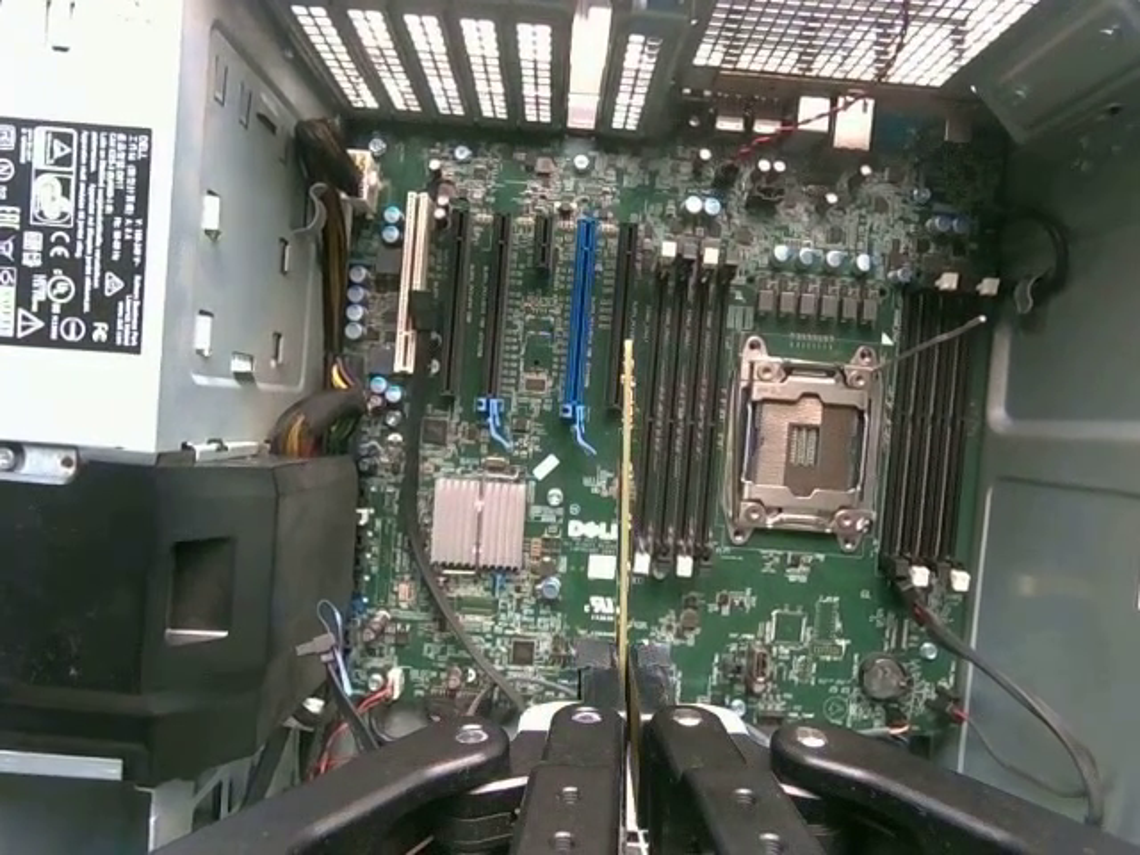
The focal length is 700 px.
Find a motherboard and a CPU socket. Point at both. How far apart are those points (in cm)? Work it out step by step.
Motherboard: at (770, 276), depth ≈ 34.6 cm
CPU socket: at (806, 417), depth ≈ 34.6 cm
Offset across the image ≈ 7.2 cm
Depth offset = 34.6 − 34.6 = 0.0 cm
Distance = √(offset across the image² + depth offset²) = √(7.2² + 0.0²) = 7.2 cm
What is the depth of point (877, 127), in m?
0.336
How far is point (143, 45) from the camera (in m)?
0.197
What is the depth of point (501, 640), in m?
0.349
